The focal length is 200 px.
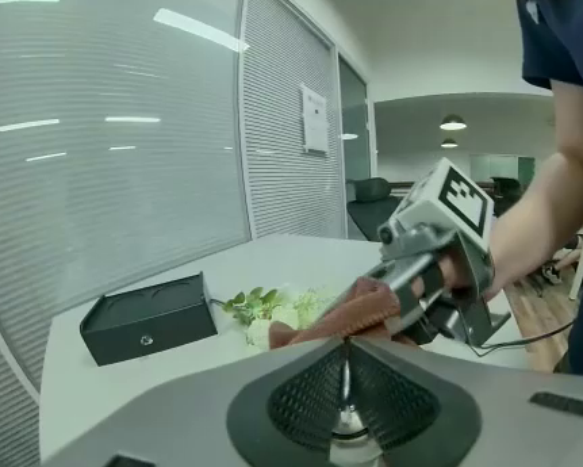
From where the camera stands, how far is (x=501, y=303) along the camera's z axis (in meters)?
0.253

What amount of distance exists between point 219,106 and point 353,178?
5.169 ft

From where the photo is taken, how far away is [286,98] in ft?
3.923

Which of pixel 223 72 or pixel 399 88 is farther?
pixel 399 88

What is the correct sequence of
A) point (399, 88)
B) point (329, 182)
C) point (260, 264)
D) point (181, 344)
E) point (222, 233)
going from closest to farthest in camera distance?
point (181, 344), point (260, 264), point (222, 233), point (329, 182), point (399, 88)

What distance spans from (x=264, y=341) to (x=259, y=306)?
0.079 meters

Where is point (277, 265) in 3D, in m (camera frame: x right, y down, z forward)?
(-0.045, 0.104, 0.663)

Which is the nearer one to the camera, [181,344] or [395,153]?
[181,344]

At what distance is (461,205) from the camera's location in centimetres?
12.0

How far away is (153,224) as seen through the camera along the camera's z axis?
72.8 cm

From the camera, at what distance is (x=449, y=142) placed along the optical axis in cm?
229.4

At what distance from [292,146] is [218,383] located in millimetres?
1370

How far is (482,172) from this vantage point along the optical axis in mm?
2112

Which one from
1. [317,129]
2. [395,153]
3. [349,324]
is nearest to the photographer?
[349,324]

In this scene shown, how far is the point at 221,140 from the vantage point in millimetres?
911

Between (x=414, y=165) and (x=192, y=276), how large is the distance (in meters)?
3.261

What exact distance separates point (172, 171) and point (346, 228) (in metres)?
1.554

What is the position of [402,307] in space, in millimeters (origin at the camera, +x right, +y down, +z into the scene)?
(70, 49, 113)

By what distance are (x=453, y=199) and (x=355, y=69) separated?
264.7 centimetres

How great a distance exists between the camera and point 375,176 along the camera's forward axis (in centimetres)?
256.1

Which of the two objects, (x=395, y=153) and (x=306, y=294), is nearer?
(x=306, y=294)

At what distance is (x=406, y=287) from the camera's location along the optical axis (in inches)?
4.56

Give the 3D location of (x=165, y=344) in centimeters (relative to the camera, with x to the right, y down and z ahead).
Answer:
(-23.1, 18.9, 32.6)
